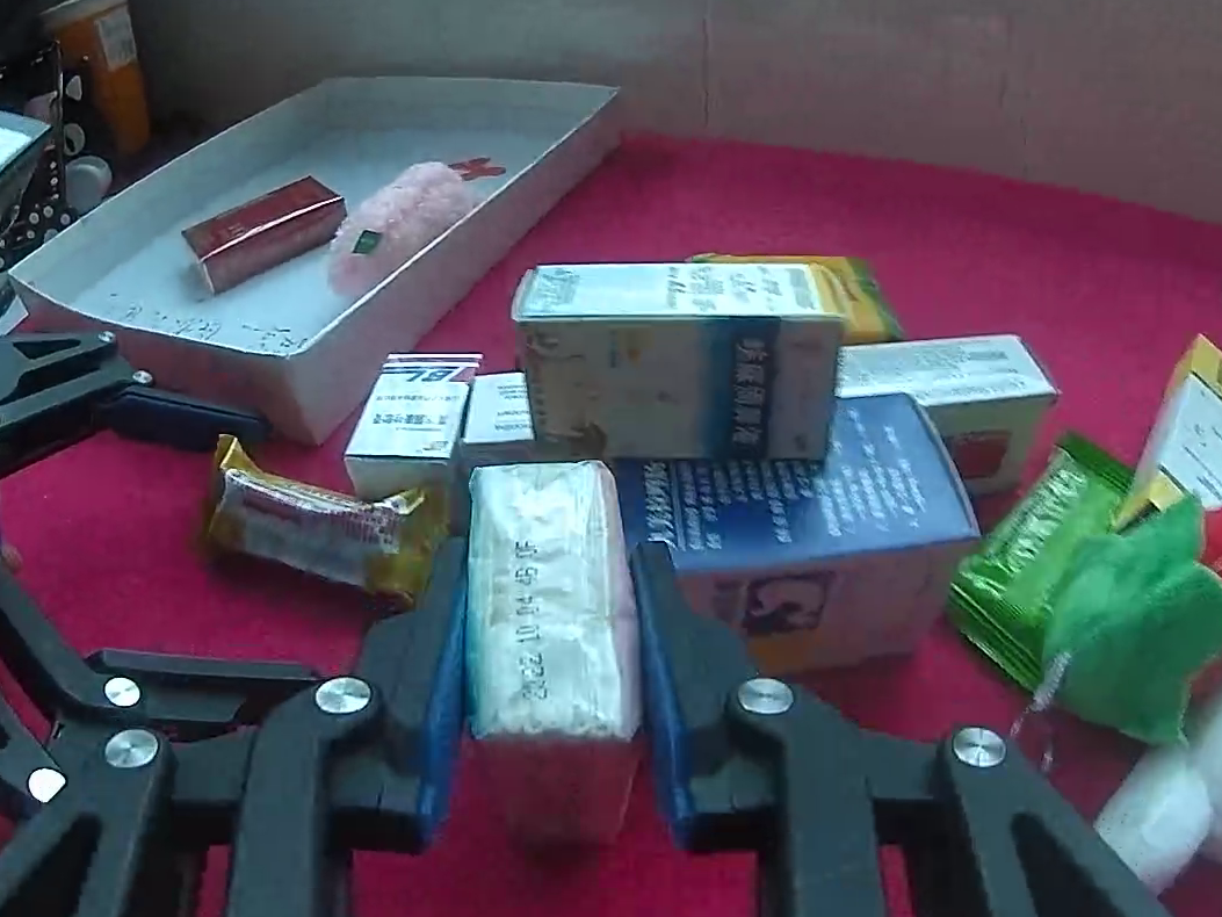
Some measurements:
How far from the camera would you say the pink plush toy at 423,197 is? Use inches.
~11.2 in
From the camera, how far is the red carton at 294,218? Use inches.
~13.9 in
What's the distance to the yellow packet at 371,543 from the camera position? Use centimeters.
~18.7 cm
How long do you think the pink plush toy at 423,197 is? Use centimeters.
~7.1 cm
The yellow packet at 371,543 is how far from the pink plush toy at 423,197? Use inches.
~6.1 in
